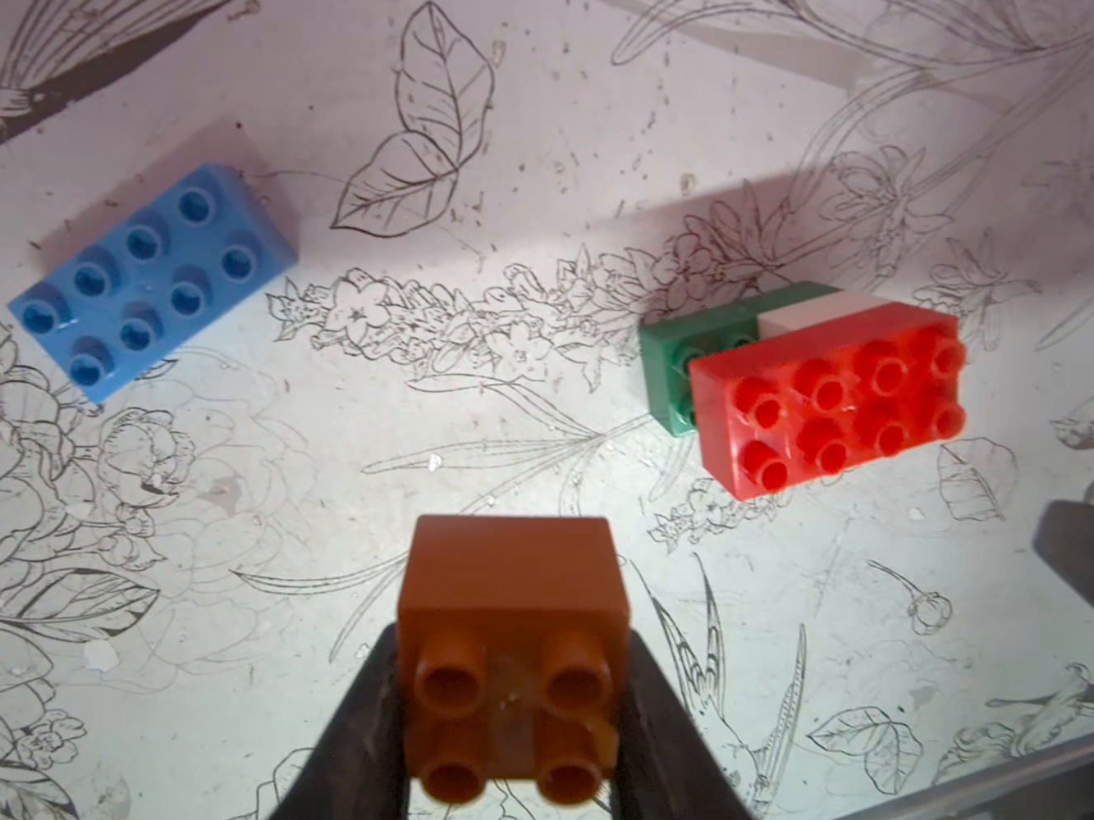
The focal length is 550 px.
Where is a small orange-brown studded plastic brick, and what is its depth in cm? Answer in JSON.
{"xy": [512, 589], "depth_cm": 7.6}
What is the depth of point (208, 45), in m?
0.153
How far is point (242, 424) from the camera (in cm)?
17.9
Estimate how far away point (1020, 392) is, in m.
0.220
